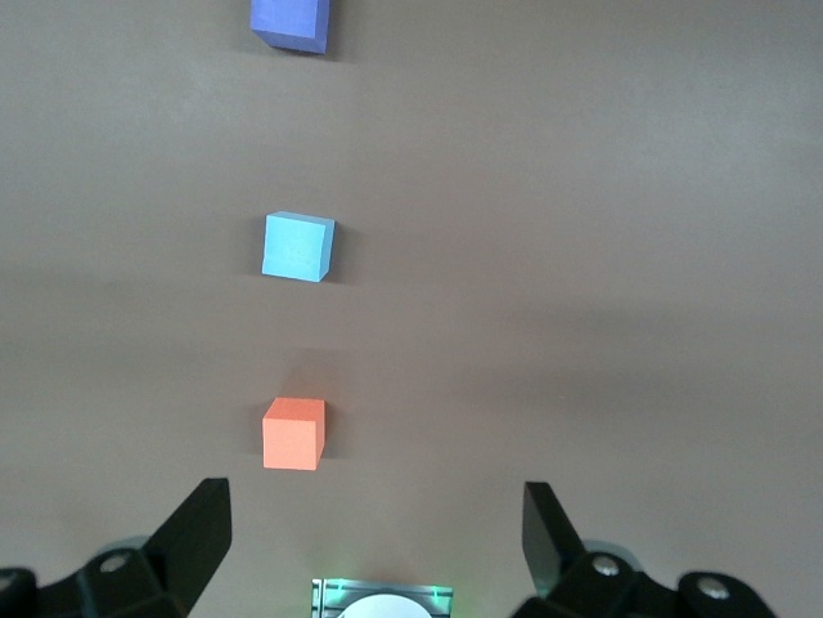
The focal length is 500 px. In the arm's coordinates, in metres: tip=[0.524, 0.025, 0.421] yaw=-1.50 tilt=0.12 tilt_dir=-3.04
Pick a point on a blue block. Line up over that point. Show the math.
Blue block: at (297, 246)
Spot straight below the gripper: (399, 276)
Offset right in the image ≈ -0.102 m
Offset up in the image ≈ 0.042 m
Image right, in the arm's axes = (cos(yaw), sin(yaw)) = (cos(-1.50), sin(-1.50)) = (0.071, -0.997)
Image up, in the arm's axes = (-sin(yaw), cos(yaw)) = (0.997, 0.071)
Move = offset right × image right + offset up × image up = -0.102 × (0.071, -0.997) + 0.042 × (0.997, 0.071) = (0.035, 0.105) m
Target = tip + move = (0.524, 0.025) + (0.035, 0.105) = (0.559, 0.130) m
Length of the move = √(0.035² + 0.105²) = 0.111 m
Lined up already (within 0.02 m)? 0.111 ≥ 0.02, so no
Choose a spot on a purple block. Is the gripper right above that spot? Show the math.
Purple block: at (292, 22)
Spot straight below the gripper: (399, 276)
Offset right in the image ≈ -0.093 m
Offset up in the image ≈ 0.246 m
Image right, in the arm's axes = (cos(yaw), sin(yaw)) = (cos(-1.50), sin(-1.50)) = (0.071, -0.997)
Image up, in the arm's axes = (-sin(yaw), cos(yaw)) = (0.997, 0.071)
Move = offset right × image right + offset up × image up = -0.093 × (0.071, -0.997) + 0.246 × (0.997, 0.071) = (0.239, 0.110) m
Target = tip + move = (0.524, 0.025) + (0.239, 0.110) = (0.763, 0.135) m
Length of the move = √(0.239² + 0.110²) = 0.263 m
Lined up (within 0.02 m)? 0.263 ≥ 0.02, so no
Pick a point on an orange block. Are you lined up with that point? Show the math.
Orange block: at (292, 435)
Spot straight below the gripper: (399, 276)
Offset right in the image ≈ -0.124 m
Offset up in the image ≈ -0.172 m
Image right, in the arm's axes = (cos(yaw), sin(yaw)) = (cos(-1.50), sin(-1.50)) = (0.071, -0.997)
Image up, in the arm's axes = (-sin(yaw), cos(yaw)) = (0.997, 0.071)
Move = offset right × image right + offset up × image up = -0.124 × (0.071, -0.997) + (-0.172) × (0.997, 0.071) = (-0.180, 0.111) m
Target = tip + move = (0.524, 0.025) + (-0.180, 0.111) = (0.344, 0.136) m
Length of the move = √((-0.180)² + 0.111²) = 0.211 m
Lined up (within 0.02 m)? 0.211 ≥ 0.02, so no
